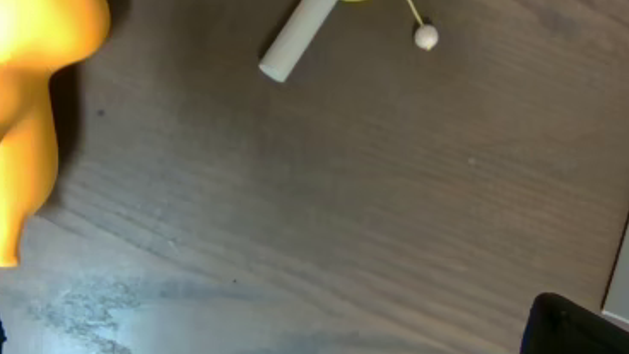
> Which side of the image centre has room free of the yellow dinosaur, right or left? Format: JSON
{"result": "right"}
> If the gripper's shell got scuffed by the yellow dinosaur, which side, right or left in the camera's view, would the scuff least likely be on? Format: JSON
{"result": "right"}
